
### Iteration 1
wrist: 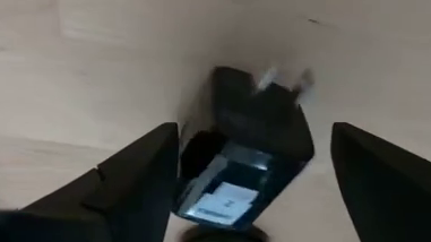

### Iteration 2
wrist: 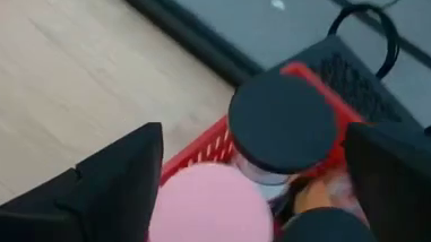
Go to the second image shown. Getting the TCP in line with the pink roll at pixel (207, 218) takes 14 millimetres to the left and 39 millimetres down.
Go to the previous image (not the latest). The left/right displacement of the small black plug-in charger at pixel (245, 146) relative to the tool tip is 4 millimetres to the left.
